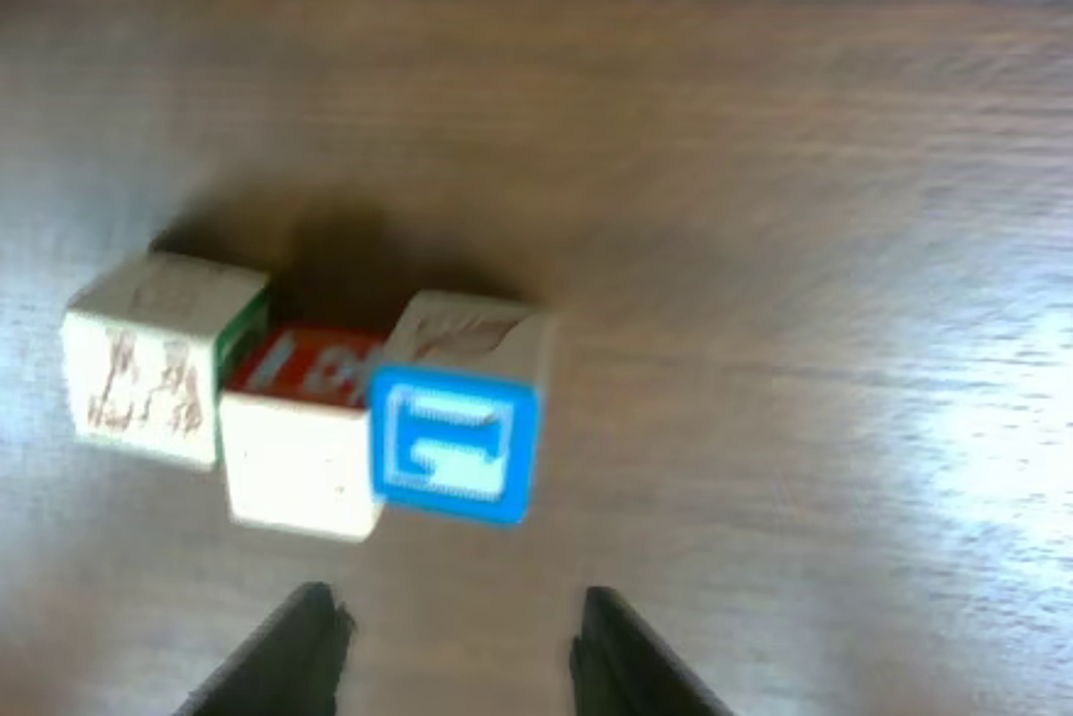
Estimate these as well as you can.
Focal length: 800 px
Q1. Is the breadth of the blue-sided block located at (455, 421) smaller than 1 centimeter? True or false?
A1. false

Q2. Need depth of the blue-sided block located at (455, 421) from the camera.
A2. 5.5 inches

